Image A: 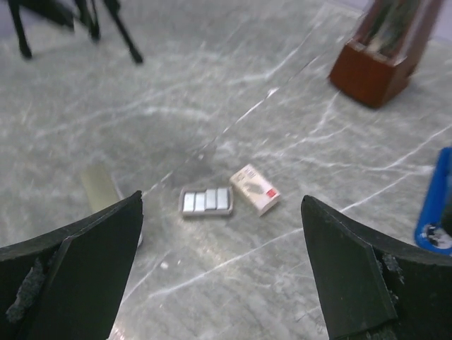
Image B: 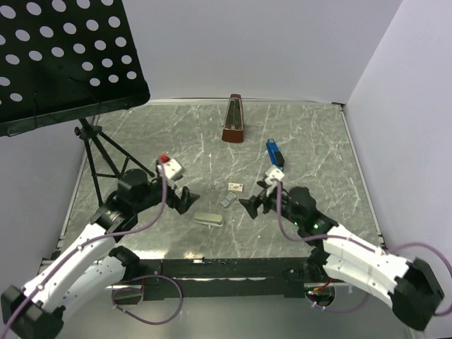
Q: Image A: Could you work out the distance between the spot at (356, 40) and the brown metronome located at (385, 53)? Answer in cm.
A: 4.4 cm
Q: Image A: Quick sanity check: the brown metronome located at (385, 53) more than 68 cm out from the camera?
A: no
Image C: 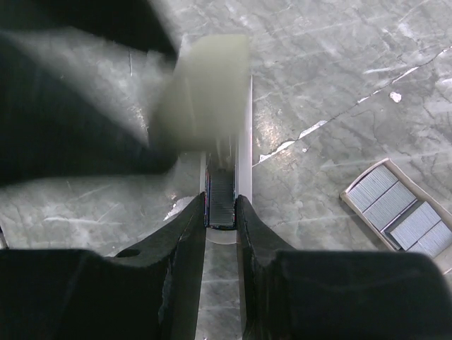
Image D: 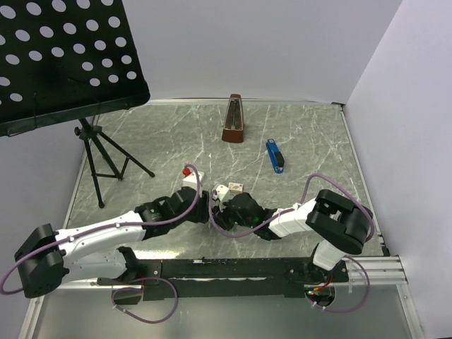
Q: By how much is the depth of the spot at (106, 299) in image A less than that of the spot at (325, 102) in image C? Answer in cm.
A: 5.8 cm
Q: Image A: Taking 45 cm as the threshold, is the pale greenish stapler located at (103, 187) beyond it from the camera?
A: no
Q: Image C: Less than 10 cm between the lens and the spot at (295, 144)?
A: no
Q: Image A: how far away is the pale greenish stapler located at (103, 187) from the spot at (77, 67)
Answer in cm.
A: 27.5 cm
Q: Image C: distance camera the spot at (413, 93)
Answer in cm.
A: 16.0 cm
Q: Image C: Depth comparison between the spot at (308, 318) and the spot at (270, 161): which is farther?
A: the spot at (270, 161)
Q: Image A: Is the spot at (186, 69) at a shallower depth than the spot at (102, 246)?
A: no
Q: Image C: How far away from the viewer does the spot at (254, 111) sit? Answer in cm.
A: 17.1 cm
